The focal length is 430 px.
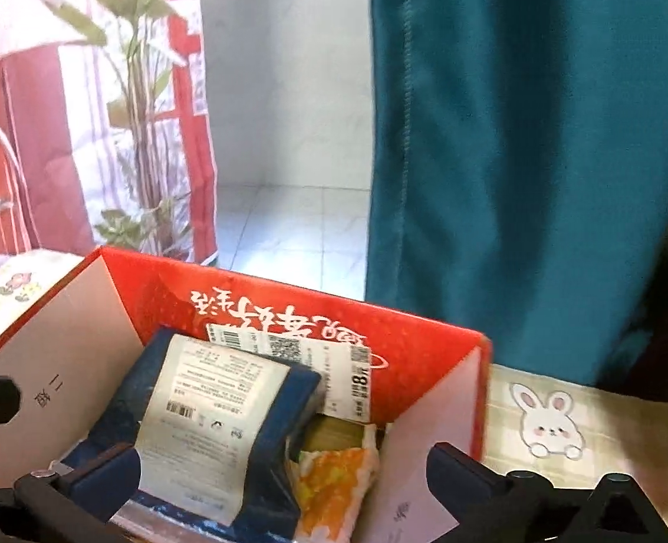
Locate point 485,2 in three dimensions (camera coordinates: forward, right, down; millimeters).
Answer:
(276, 119, -209)

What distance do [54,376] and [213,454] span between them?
136mm

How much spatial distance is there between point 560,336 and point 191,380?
1.133ft

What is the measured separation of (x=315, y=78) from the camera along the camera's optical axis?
1761mm

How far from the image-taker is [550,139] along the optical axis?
30.7 centimetres

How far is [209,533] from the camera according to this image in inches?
8.58

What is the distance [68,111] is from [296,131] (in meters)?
1.384

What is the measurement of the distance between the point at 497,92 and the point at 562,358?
26.7 cm

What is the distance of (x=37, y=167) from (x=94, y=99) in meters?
0.160

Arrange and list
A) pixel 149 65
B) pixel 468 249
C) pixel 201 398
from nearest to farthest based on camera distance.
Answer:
1. pixel 201 398
2. pixel 468 249
3. pixel 149 65

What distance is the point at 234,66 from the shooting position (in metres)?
1.737

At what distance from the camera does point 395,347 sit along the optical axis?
284mm

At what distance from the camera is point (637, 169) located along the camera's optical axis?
10.73 inches

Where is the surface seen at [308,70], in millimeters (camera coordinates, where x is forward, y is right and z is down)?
(1739, -86, -862)

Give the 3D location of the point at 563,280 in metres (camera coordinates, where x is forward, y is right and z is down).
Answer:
(0.364, 0.210, 0.001)

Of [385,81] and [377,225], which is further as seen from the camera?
[377,225]

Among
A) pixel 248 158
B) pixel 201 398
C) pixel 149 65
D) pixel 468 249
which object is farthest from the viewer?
pixel 248 158

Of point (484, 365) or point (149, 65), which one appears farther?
point (149, 65)

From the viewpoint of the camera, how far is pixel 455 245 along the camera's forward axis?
16.02 inches

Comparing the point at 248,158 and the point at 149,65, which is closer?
the point at 149,65

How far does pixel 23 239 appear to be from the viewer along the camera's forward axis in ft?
1.848

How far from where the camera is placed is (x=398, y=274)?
43.7 centimetres

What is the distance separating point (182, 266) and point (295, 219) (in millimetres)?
1468
